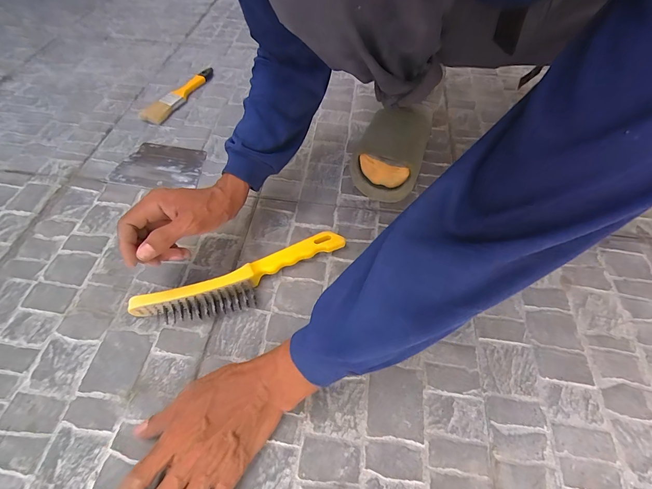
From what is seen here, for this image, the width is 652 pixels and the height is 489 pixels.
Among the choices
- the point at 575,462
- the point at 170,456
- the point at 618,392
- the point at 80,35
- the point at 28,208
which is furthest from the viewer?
the point at 80,35

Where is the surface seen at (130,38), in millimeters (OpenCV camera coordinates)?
(-475, -498, 787)

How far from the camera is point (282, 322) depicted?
38.1 cm

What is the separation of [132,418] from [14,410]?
11.7 cm

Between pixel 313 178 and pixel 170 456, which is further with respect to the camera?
pixel 313 178

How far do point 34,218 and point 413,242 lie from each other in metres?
0.53

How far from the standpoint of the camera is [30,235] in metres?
0.44

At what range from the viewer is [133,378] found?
0.34 metres

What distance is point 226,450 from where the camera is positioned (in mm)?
278

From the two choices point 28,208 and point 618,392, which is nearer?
point 618,392

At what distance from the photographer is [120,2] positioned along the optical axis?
35.44 inches

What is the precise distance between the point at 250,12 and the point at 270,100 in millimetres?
89

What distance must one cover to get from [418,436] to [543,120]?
0.29m

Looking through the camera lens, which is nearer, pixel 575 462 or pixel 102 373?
pixel 575 462

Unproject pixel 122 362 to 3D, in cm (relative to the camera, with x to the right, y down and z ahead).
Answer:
(-21.8, 12.7, 34.8)

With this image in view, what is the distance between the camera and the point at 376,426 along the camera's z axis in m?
0.32

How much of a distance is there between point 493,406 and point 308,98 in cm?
41.2

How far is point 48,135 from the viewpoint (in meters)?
0.56

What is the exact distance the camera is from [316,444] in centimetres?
30.9

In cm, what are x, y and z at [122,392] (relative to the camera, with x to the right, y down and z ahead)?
(-20.8, 15.1, 33.3)

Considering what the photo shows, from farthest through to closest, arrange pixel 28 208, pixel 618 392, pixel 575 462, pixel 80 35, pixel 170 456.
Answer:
1. pixel 80 35
2. pixel 28 208
3. pixel 618 392
4. pixel 575 462
5. pixel 170 456

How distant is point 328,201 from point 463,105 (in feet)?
1.15

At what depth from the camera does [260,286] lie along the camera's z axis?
15.94 inches
